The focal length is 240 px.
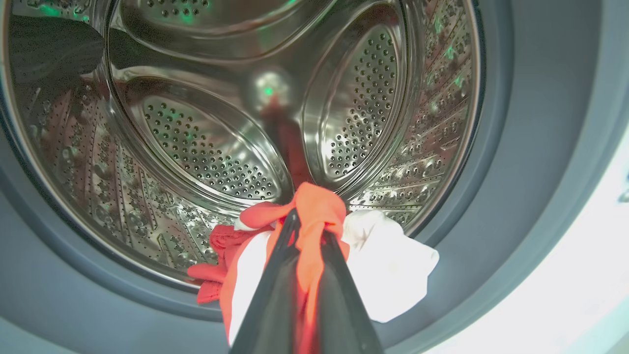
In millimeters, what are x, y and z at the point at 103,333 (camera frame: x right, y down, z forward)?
(-130, 89, 139)

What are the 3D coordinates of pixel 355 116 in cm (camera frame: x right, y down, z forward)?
(7.3, -13.3, 43.6)

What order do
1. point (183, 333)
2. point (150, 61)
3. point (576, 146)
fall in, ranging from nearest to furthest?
point (576, 146) → point (183, 333) → point (150, 61)

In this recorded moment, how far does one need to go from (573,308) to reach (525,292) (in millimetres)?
49

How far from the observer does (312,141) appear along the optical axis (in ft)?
1.475

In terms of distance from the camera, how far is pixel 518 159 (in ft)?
0.433

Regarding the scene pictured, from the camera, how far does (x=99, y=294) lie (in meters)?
0.154

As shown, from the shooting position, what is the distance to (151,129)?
41.9cm

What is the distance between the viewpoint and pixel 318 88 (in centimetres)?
41.1

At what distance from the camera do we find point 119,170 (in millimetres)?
348

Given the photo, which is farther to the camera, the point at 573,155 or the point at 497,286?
the point at 497,286

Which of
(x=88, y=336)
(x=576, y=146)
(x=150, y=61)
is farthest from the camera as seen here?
(x=150, y=61)

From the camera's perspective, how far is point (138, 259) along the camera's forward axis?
20.1 cm

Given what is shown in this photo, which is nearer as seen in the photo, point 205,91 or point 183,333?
point 183,333

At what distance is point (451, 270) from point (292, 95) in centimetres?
35.7

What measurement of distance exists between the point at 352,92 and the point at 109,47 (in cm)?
38.2

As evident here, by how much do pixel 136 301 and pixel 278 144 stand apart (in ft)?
1.088

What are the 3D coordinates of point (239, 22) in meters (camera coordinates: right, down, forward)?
(-0.113, -0.249, 0.350)

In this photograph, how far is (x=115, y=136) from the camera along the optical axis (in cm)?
36.3

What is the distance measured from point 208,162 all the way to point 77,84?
21.4cm

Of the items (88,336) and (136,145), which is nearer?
(88,336)

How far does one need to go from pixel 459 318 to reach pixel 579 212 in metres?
0.096

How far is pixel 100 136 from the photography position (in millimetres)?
332
